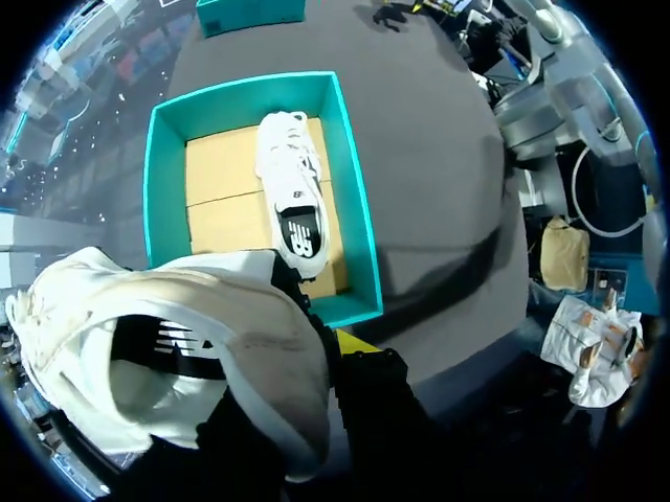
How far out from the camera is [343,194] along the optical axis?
33.7 cm

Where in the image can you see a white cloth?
(177, 344)

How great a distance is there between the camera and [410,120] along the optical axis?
434mm

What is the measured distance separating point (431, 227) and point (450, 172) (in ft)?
0.512

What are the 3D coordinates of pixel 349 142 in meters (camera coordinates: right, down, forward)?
(0.029, -0.142, 0.268)

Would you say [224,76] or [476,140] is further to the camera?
[476,140]

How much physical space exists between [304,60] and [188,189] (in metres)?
0.409

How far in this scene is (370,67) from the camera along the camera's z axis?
1.373 ft

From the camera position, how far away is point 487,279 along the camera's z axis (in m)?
0.473

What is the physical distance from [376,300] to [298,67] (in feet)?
1.733

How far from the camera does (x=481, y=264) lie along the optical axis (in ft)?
1.534

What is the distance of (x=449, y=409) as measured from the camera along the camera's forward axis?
128.2 centimetres

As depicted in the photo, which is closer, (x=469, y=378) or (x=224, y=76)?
(x=224, y=76)

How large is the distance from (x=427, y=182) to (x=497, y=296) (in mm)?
387

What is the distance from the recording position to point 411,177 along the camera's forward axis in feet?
1.421

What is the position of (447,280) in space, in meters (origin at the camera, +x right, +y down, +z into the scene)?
(0.273, 0.069, 0.449)

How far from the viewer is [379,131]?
1.382ft

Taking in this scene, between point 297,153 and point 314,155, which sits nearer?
point 297,153
